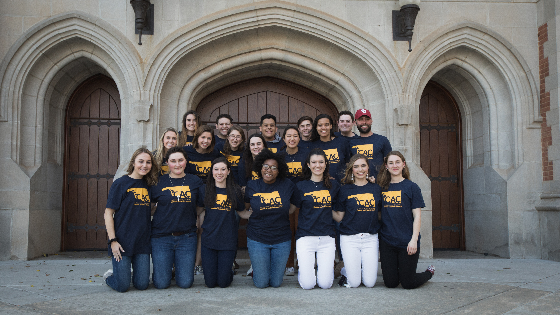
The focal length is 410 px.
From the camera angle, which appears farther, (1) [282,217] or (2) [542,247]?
(2) [542,247]

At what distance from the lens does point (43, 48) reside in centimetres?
549

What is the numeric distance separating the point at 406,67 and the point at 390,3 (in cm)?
94

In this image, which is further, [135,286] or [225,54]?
[225,54]

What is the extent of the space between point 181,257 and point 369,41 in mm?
3893

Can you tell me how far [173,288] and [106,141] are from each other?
352 cm

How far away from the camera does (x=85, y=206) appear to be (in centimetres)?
617

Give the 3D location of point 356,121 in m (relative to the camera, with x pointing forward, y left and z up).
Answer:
(4.34, -0.81, 0.38)

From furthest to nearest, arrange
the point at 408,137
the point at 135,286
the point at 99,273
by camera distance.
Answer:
the point at 408,137, the point at 99,273, the point at 135,286

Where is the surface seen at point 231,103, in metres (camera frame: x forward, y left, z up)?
(6.41, 0.77, 0.84)

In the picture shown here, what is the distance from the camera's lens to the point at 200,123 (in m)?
4.34

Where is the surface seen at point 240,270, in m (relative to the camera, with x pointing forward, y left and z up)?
(4.55, 0.44, -1.25)

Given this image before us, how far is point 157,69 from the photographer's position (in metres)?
5.46

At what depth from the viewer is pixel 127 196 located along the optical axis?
136 inches

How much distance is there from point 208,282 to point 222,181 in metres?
0.88

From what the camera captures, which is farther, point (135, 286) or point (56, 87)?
point (56, 87)

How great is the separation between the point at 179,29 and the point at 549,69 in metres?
5.10

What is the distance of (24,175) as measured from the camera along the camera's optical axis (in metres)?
5.30

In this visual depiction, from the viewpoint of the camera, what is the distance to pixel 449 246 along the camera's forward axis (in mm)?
6512

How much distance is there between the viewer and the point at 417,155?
5660 millimetres

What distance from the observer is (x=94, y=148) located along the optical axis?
626cm

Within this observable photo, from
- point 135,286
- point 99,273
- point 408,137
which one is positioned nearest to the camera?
point 135,286

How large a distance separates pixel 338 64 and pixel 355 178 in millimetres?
2777
